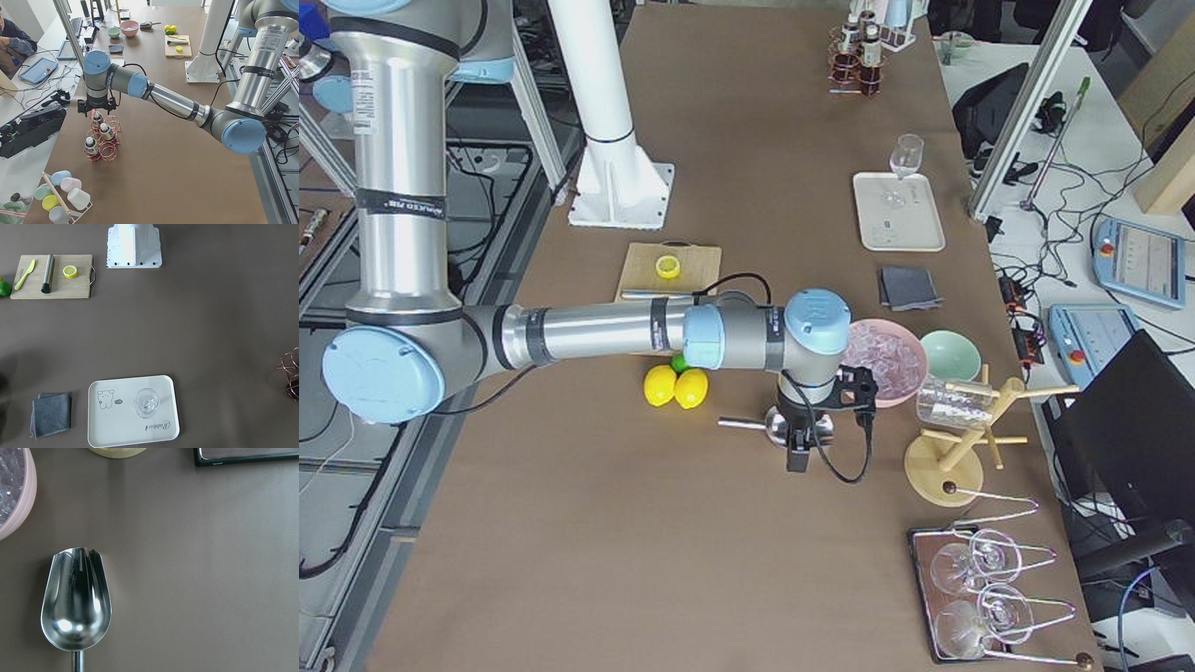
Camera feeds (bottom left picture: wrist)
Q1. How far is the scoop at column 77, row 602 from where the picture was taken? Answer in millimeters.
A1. Maybe 319 millimeters.

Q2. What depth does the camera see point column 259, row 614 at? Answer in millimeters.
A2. Its depth is about 360 millimeters.

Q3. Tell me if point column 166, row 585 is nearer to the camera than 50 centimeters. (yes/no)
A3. Yes

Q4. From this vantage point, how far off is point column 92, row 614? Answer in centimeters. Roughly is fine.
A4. About 32 centimeters from the camera.

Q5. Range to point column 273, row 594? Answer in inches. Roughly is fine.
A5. 14 inches.

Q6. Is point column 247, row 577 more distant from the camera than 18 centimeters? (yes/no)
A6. Yes

